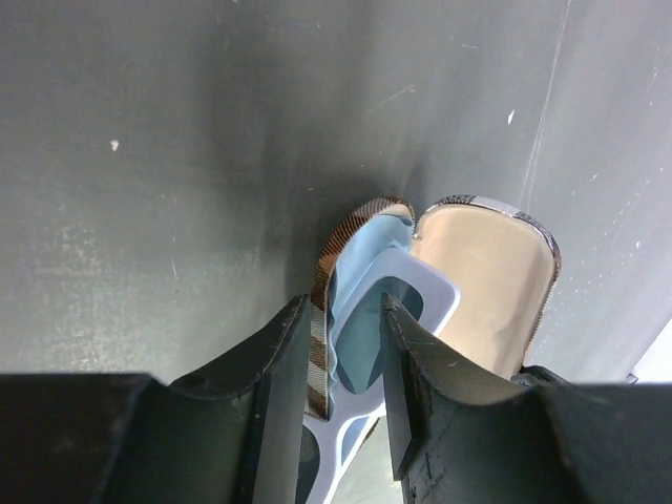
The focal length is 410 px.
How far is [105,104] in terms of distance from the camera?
10.8cm

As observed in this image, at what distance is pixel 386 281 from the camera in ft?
0.551

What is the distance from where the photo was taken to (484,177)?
8.22 inches

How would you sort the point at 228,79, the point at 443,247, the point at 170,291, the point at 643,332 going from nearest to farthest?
the point at 228,79 → the point at 170,291 → the point at 443,247 → the point at 643,332

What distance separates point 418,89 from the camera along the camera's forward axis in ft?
0.520

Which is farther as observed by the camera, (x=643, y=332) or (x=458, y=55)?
(x=643, y=332)

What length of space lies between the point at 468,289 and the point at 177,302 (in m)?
0.118

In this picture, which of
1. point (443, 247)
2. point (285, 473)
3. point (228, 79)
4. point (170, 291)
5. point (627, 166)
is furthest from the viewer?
point (627, 166)

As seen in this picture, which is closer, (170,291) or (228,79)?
(228,79)

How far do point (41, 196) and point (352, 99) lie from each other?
0.101 m

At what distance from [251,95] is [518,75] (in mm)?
125

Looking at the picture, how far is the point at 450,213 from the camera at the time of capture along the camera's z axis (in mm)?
168

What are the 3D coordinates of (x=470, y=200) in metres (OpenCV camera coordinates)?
(0.052, -0.021, 0.163)

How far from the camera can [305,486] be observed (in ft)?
0.588

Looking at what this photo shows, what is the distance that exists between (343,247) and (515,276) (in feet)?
0.228

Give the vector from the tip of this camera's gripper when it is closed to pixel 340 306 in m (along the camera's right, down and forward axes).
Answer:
(-0.001, 0.003, 0.022)

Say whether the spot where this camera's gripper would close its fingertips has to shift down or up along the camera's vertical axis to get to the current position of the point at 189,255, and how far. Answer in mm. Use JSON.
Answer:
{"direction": "up", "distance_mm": 18}

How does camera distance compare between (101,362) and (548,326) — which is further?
(548,326)

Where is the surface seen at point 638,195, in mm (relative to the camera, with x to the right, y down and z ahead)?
(237, -45, 323)

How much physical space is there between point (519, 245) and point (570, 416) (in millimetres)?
135

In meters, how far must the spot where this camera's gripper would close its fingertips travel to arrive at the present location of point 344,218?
0.041

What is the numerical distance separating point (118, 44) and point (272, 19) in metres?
0.043

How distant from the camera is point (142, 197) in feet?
0.413

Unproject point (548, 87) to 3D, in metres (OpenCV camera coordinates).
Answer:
(0.101, -0.080, 0.198)

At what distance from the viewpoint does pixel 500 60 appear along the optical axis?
173mm

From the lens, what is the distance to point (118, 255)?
0.131m

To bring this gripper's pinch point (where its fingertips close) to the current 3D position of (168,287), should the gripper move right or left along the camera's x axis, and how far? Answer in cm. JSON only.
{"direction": "left", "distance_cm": 6.3}
